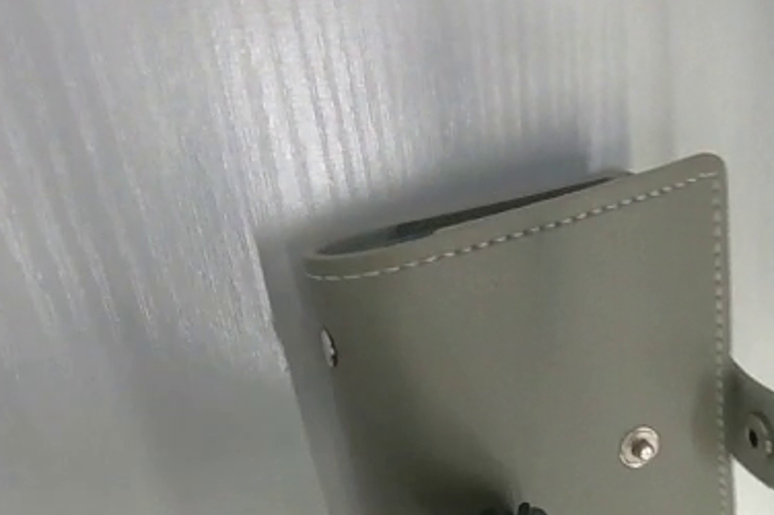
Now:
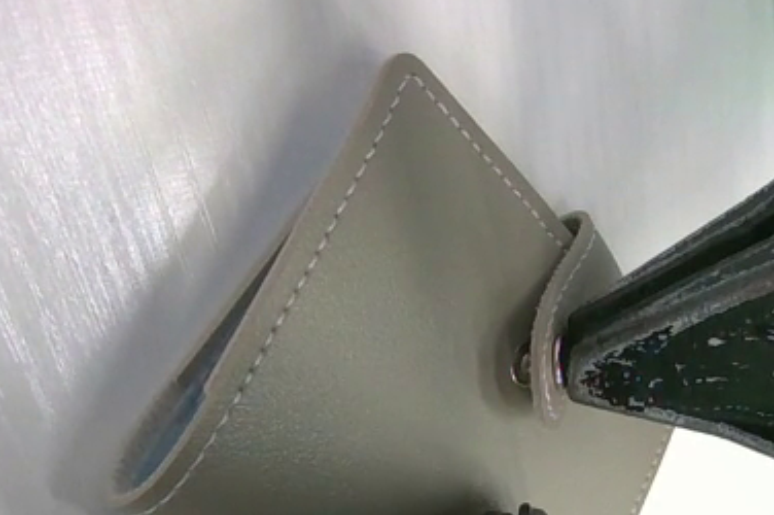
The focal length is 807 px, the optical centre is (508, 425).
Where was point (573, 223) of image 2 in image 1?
moved
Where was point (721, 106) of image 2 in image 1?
out of view
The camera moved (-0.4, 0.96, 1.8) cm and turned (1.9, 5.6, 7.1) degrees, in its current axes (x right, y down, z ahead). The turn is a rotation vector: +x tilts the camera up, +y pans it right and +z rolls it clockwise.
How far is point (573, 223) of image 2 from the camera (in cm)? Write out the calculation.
Match in image 1: it moved, so can't triangulate
Depth ≈ 15.4 cm
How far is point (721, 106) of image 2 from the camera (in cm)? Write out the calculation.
Match in image 1: out of view, so can't triangulate
Depth ≈ 19.3 cm
